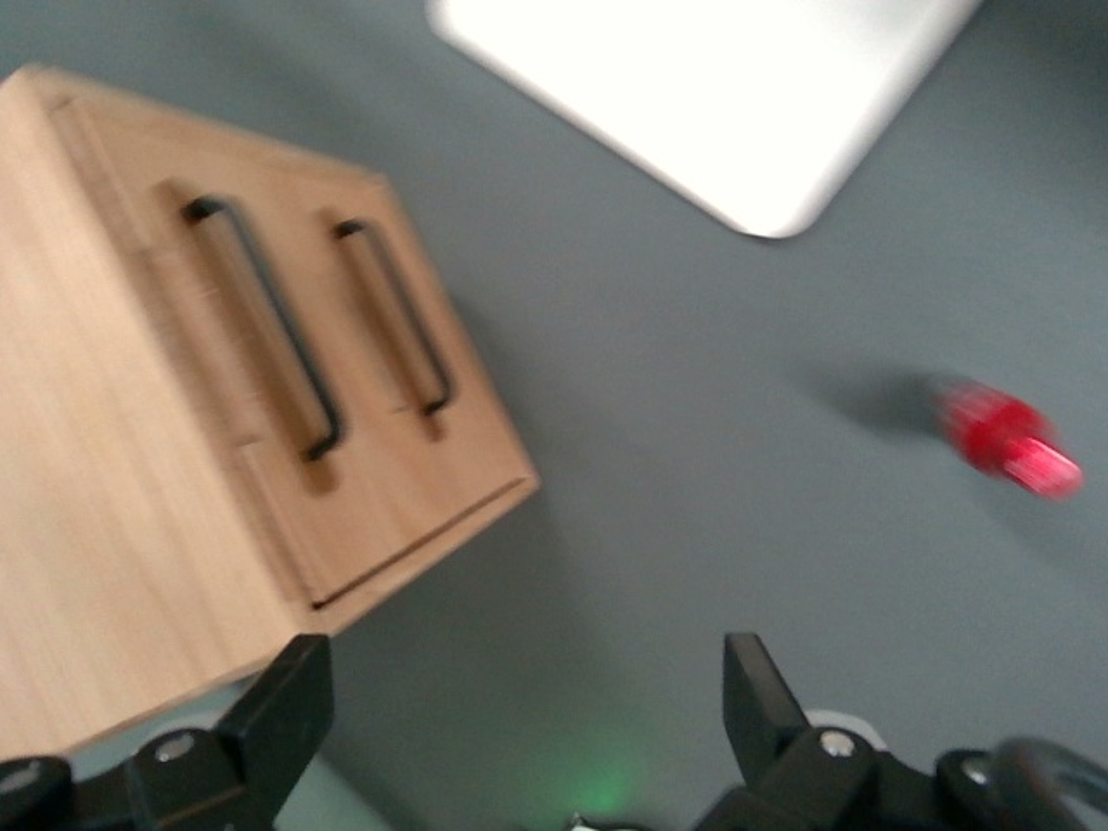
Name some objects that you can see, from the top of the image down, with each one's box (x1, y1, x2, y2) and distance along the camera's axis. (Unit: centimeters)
- white tray: [429, 0, 980, 237], 52.3 cm
- wooden cabinet: [0, 69, 537, 757], 35.3 cm
- red bottle: [937, 379, 1084, 499], 44.0 cm

